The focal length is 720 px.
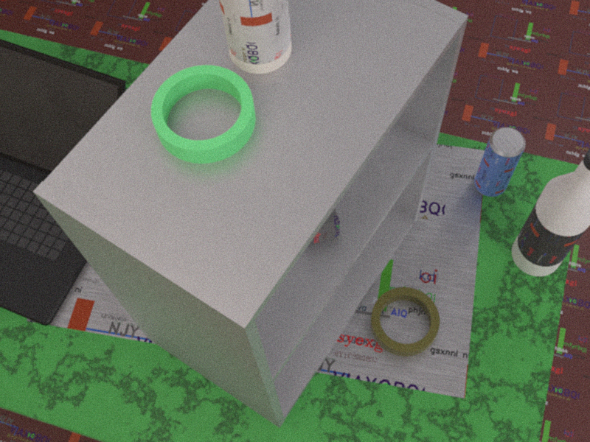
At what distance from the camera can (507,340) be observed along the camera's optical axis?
1.081 metres

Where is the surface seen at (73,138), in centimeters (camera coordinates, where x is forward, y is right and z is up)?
(116.9, -35.8, 13.3)

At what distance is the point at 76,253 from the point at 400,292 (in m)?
0.519

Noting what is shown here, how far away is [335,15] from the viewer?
2.486 ft

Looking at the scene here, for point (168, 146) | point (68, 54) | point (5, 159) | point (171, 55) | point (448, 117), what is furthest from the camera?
point (448, 117)

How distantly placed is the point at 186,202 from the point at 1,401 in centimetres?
60.0

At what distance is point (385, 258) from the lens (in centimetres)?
113.3

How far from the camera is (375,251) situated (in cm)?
113.9

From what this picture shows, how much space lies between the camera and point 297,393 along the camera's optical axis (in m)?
1.047

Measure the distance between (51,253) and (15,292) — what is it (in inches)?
3.14

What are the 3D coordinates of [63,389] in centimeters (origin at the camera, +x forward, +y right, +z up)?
(107.9, -34.6, -25.1)

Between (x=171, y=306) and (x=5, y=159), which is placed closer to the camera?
(x=171, y=306)

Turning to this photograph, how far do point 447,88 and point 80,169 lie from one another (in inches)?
16.83

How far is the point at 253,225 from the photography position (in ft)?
2.151

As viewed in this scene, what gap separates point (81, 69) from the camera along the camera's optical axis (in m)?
1.095

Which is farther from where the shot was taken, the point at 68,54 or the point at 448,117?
the point at 448,117

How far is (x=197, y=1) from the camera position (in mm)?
2420

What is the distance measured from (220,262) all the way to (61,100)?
2.047 feet

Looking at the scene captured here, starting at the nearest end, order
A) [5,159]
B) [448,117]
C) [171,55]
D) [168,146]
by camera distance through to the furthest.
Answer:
[168,146], [171,55], [5,159], [448,117]

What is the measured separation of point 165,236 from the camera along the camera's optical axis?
65.4 cm

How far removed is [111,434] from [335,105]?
62.0 cm

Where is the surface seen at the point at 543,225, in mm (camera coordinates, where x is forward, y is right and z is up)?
(995, 342, -6)

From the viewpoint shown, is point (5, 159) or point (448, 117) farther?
point (448, 117)
